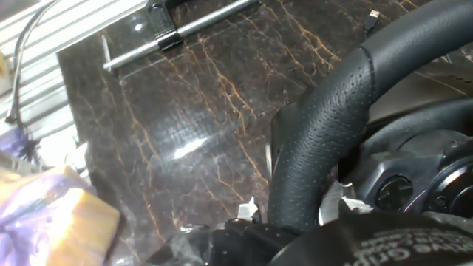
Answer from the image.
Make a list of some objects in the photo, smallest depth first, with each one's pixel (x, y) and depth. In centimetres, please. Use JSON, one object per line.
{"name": "black steering wheel", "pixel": [332, 120], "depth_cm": 17.8}
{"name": "yellow purple package", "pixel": [53, 217], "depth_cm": 35.5}
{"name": "black USB cable", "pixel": [370, 22], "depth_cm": 49.6}

